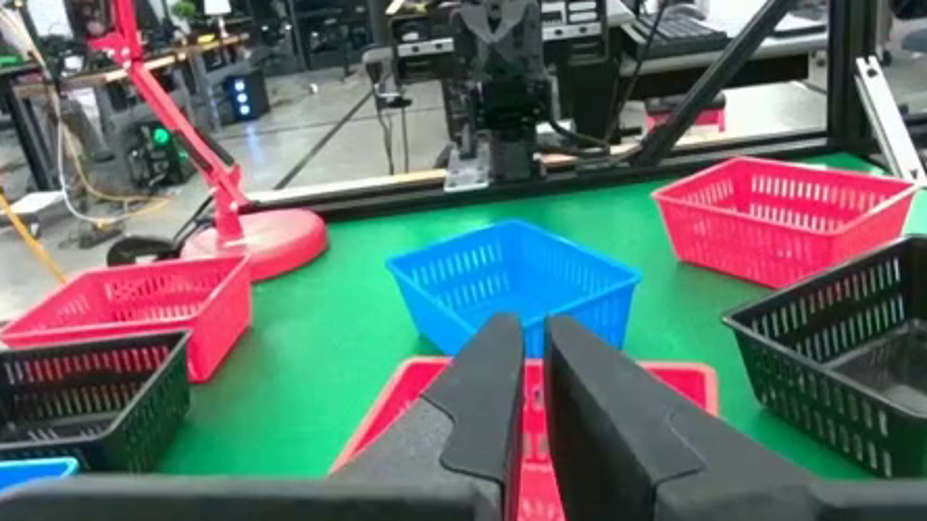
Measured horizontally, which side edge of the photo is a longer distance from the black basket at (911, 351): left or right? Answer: Left
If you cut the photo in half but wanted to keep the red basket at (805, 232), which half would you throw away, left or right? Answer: Left
